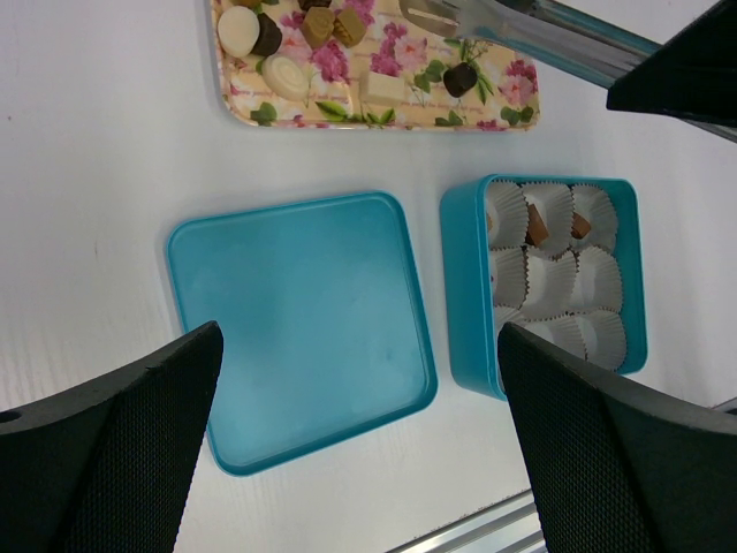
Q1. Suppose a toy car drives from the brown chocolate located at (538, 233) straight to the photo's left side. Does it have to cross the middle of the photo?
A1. Yes.

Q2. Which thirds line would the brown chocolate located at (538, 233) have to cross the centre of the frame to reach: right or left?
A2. Left.

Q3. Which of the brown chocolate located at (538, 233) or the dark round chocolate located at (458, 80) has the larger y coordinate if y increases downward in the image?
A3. The brown chocolate.

